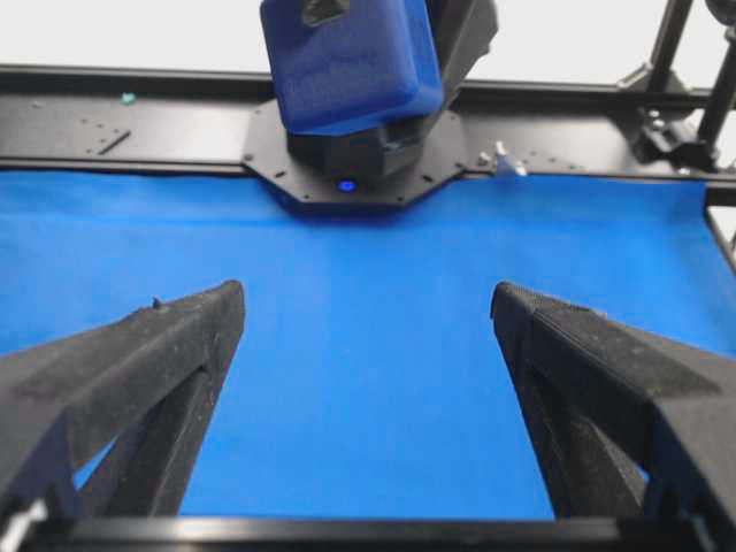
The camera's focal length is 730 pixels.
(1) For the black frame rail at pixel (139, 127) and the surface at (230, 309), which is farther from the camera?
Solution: the black frame rail at pixel (139, 127)
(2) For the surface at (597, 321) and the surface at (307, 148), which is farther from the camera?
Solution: the surface at (307, 148)
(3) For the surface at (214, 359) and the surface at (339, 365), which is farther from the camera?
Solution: the surface at (339, 365)
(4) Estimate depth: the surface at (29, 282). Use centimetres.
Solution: 56.0 cm
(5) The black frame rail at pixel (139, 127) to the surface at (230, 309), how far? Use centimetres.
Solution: 61.8 cm
